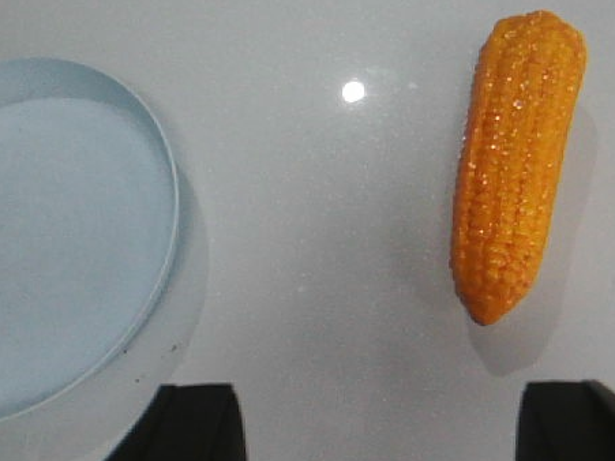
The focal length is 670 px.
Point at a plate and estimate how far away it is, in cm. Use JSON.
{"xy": [55, 175], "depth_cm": 34.9}
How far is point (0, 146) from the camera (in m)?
0.359
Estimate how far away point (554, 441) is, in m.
0.095
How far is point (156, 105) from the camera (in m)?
0.354
